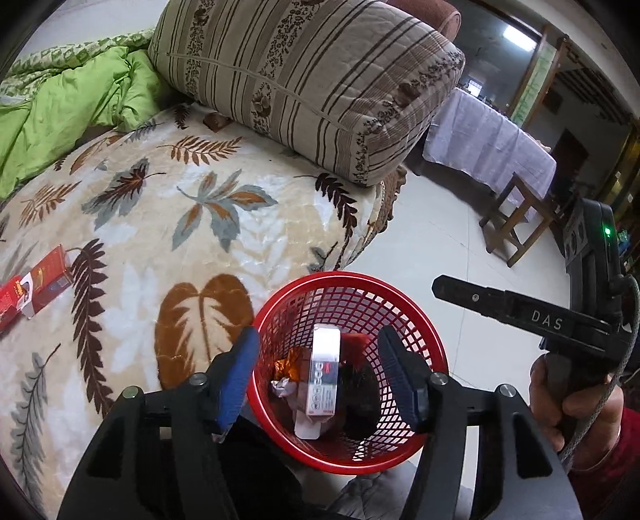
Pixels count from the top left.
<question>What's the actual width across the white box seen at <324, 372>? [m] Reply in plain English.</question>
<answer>A grasp on the white box seen at <324, 372> requires a jaw opening of about 0.031 m.</answer>
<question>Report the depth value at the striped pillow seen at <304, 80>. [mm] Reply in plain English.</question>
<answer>The range from the camera to the striped pillow seen at <304, 80> is 325 mm.</answer>
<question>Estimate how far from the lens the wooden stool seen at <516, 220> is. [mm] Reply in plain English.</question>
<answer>The range from the camera to the wooden stool seen at <516, 220> is 1133 mm.</answer>
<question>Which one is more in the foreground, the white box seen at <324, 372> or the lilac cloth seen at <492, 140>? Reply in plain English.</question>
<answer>Of the white box seen at <324, 372> and the lilac cloth seen at <492, 140>, the lower depth value goes to the white box.</answer>
